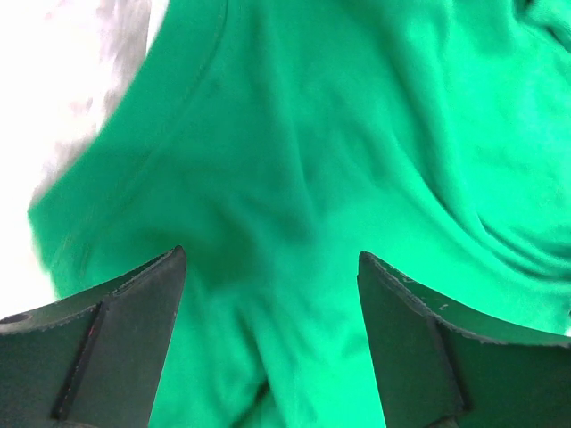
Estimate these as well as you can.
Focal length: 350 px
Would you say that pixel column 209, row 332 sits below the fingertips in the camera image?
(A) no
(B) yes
(B) yes
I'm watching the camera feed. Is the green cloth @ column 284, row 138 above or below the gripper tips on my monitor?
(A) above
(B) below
(A) above
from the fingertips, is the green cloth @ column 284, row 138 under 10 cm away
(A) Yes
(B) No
(A) Yes
